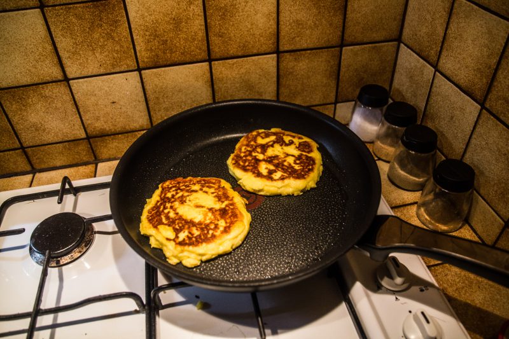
Operator: Would a 0.9 inches slot accommodate the pepper shaker seen at 446,196 widthwise?
Robot: No.
Operator: What does the fried potato pancake seen at 195,219 measure across? Reply in plain English.
Robot: The fried potato pancake seen at 195,219 is roughly 4.4 inches across.
Operator: Before I pick it up, is the black jar lid seen at 454,175 wider than 1 inch?
Robot: Yes.
Operator: What width must the gripper clear to close on the black burner ring seen at 60,238? Reply in plain English.
Robot: The true width of the black burner ring seen at 60,238 is 2.7 inches.
